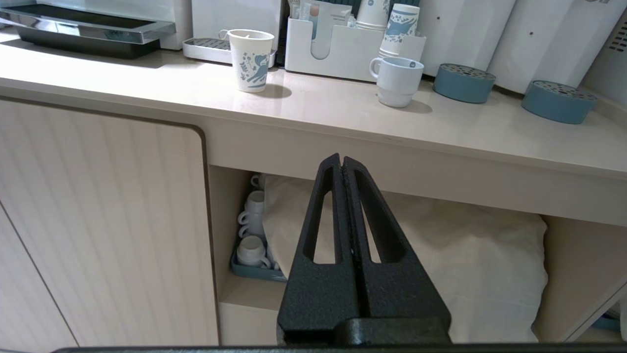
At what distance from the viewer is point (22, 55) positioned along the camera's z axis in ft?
1.866

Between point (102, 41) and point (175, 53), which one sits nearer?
point (102, 41)

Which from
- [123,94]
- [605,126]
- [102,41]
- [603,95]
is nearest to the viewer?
[123,94]

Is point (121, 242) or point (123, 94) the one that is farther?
point (121, 242)

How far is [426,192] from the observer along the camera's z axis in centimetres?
53.7

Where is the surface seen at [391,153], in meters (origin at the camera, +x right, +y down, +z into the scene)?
(0.120, -0.036, 0.497)

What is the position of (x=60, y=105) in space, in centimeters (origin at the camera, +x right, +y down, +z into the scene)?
(-39.3, -11.0, 49.7)

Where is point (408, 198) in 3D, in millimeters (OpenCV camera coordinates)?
(242, 56, 819)

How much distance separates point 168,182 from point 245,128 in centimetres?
17.5

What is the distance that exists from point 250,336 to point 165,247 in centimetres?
35.7

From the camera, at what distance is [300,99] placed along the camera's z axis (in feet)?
1.811

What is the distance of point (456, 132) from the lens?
0.527 m

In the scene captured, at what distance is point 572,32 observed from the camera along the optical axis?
0.652 meters

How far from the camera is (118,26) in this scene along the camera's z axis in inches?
24.11

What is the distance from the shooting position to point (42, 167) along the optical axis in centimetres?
55.9

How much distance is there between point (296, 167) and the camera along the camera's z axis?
0.531 metres

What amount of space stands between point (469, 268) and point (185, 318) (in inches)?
27.05

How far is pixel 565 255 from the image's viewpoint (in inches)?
29.63

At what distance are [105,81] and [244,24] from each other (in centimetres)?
31.5

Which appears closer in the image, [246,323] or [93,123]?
[93,123]

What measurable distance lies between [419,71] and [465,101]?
18.3 cm

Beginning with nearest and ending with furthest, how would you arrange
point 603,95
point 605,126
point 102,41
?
point 102,41, point 605,126, point 603,95

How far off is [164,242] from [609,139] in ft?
2.850
